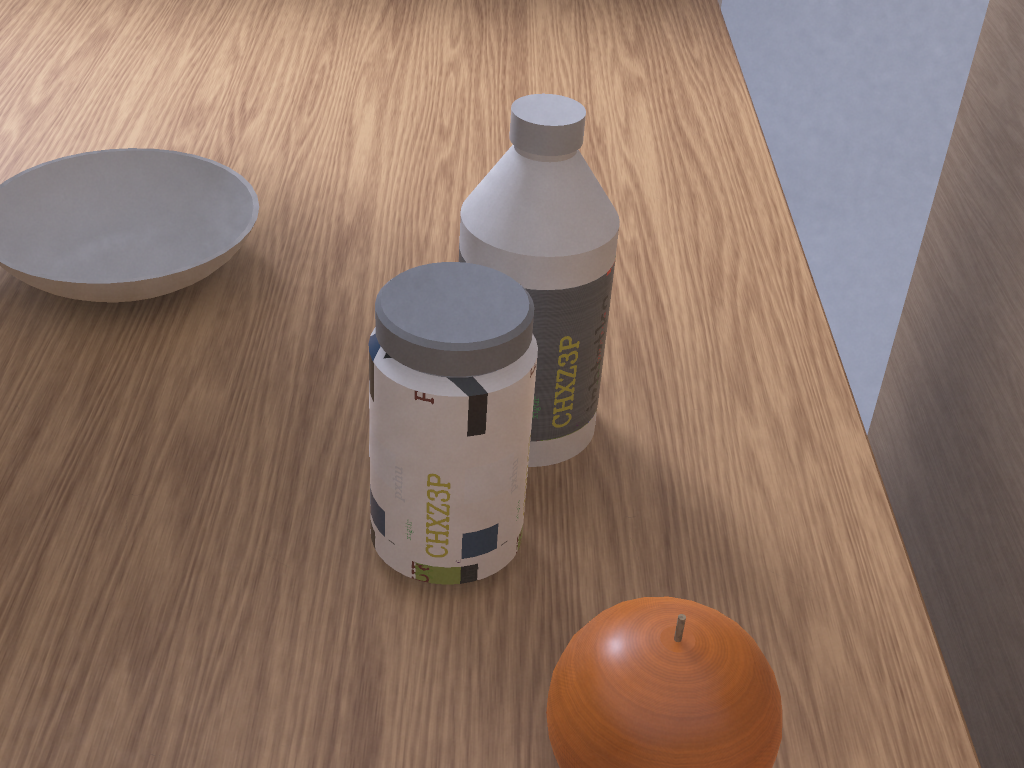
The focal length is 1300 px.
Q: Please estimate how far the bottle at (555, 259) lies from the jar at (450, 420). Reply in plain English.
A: They're about 9.3 cm apart.
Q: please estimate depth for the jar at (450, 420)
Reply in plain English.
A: About 46.9 cm.
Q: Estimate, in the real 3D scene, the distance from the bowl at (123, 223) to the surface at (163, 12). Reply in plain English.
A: approx 33.1 cm
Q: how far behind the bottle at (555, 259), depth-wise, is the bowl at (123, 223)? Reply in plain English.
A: Close to 20.8 cm.
